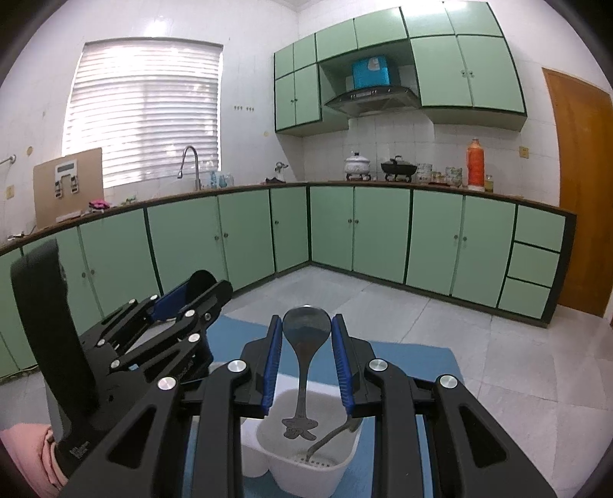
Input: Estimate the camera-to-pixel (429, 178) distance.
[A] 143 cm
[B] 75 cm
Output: A
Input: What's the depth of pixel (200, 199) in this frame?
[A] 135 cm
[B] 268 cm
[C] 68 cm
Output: A
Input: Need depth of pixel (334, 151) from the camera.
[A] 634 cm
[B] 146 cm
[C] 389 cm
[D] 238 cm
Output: D
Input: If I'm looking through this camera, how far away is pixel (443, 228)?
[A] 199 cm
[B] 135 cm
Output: B
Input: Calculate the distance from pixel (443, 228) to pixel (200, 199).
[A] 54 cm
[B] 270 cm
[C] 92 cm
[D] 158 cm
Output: D
